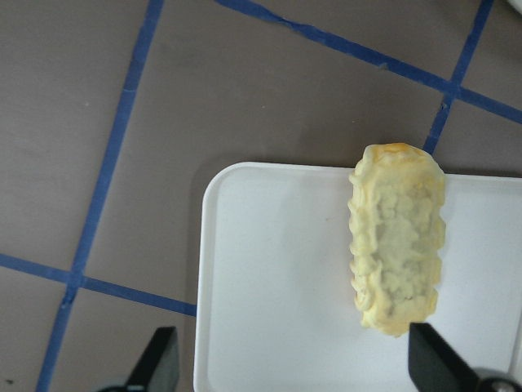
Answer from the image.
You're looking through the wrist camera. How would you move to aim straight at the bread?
right 85 mm, up 22 mm
